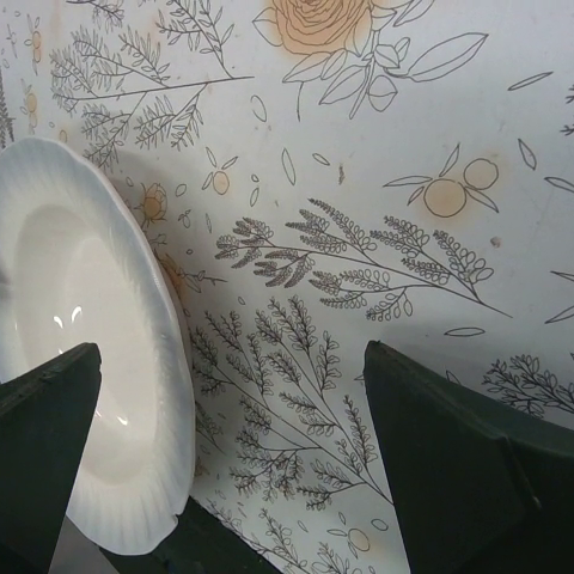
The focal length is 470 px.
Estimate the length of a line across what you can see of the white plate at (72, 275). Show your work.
Physical span ≈ 19.1 cm
Opposite edges: (20, 141), (155, 545)
Apparent span = sqrt((155 - 20)^2 + (545 - 141)^2) = 426 px
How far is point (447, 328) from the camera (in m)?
0.137
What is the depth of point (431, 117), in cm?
12.8
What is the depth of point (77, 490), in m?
0.262
